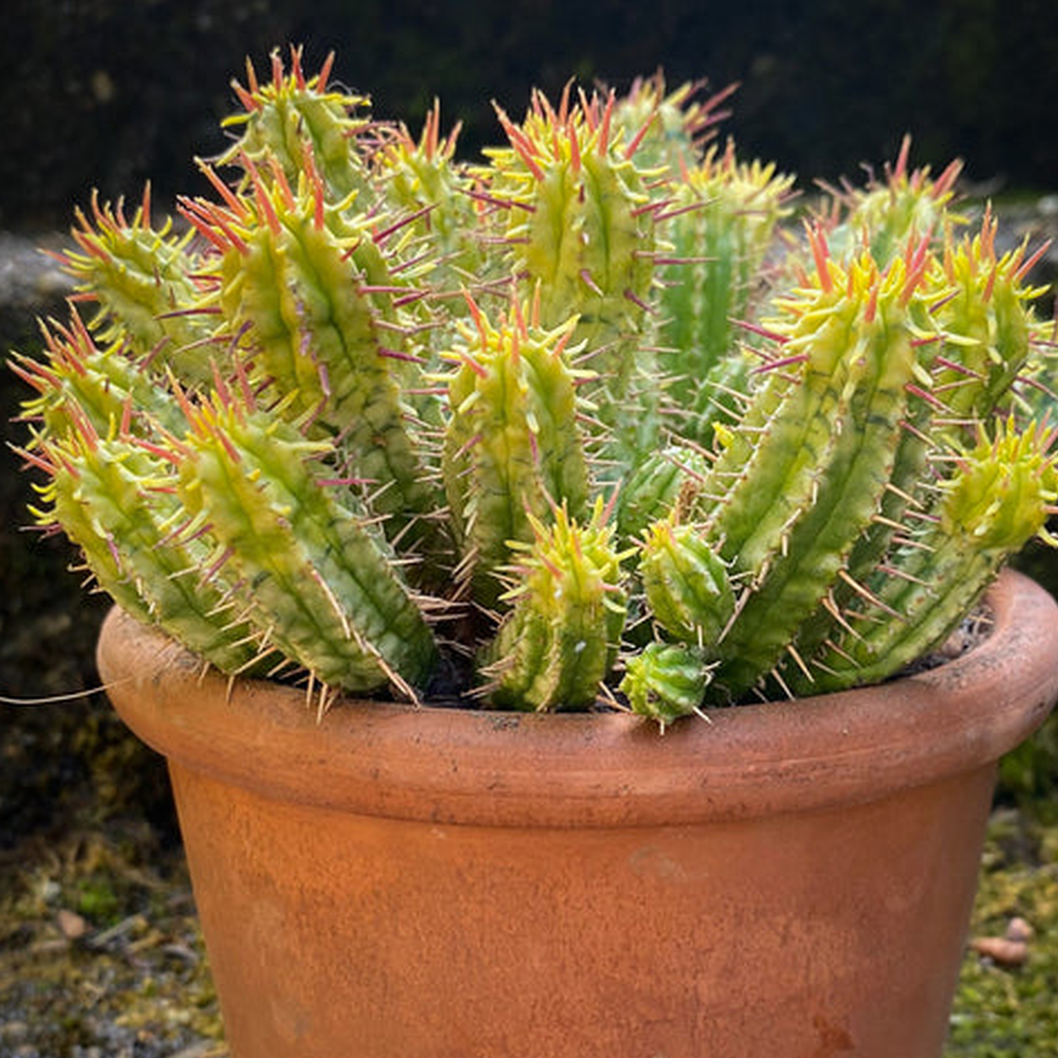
The potted succulent plant near (713,673) lies at a distance from the clay pot rim near (597,740) of about 2.9 cm.
The object referred to as the clay pot rim near (597,740) is roughly 14.3 cm long.
The clay pot rim near (597,740) is at a depth of 37.3 cm.
The terracotta pot near (586,1014) has a depth from the camera of 39.3 cm.
